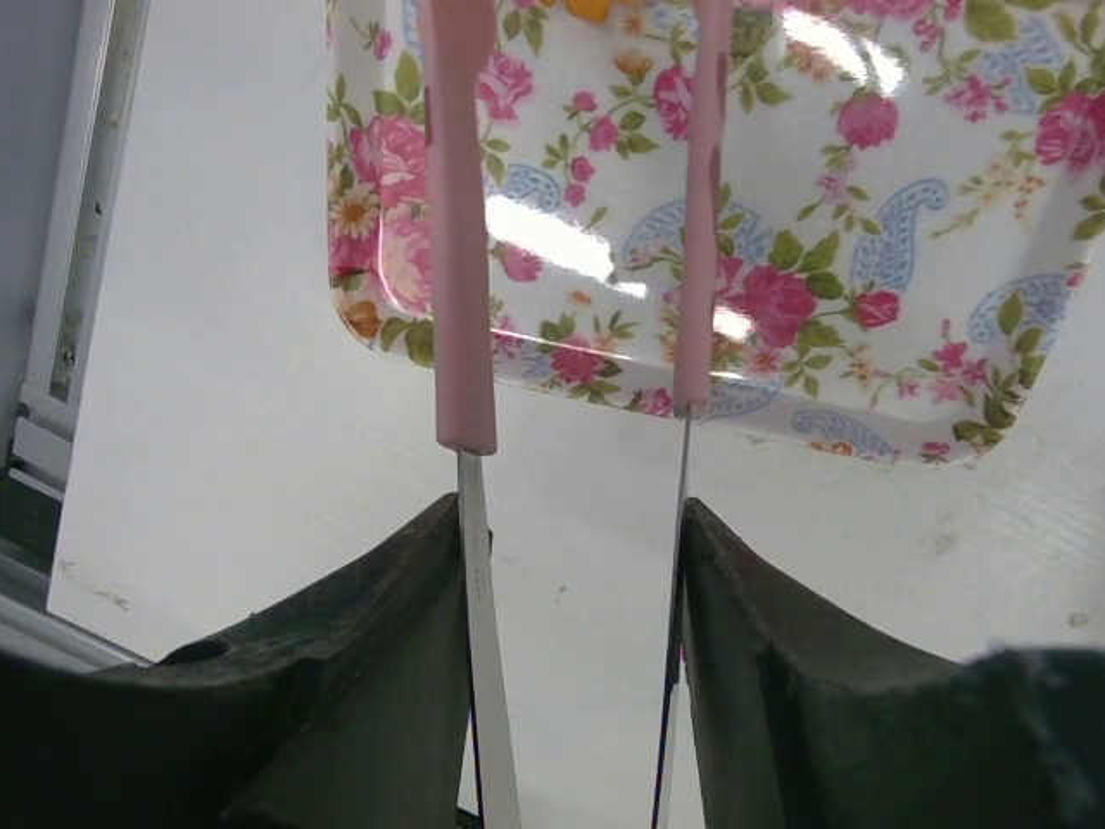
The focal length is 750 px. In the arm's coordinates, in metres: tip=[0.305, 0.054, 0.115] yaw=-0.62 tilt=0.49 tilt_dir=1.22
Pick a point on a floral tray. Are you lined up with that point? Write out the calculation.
Floral tray: at (941, 120)
Where the gripper would land: (632, 349)
Offset right in the image ≈ 0.083 m
Offset up in the image ≈ 0.070 m
Image right, in the arm's axes = (cos(yaw), sin(yaw)) = (cos(-0.62), sin(-0.62)) = (0.814, -0.581)
Image up, in the arm's axes = (-sin(yaw), cos(yaw)) = (0.581, 0.814)
Move = offset right · image right + offset up · image up = 0.083 · (0.814, -0.581) + 0.070 · (0.581, 0.814) = (0.108, 0.009) m
Target = tip + move = (0.305, 0.054) + (0.108, 0.009) = (0.413, 0.063) m
Length of the move = √(0.108² + 0.009²) = 0.108 m
Lined up (within 0.02 m)? 0.108 ≥ 0.02, so no
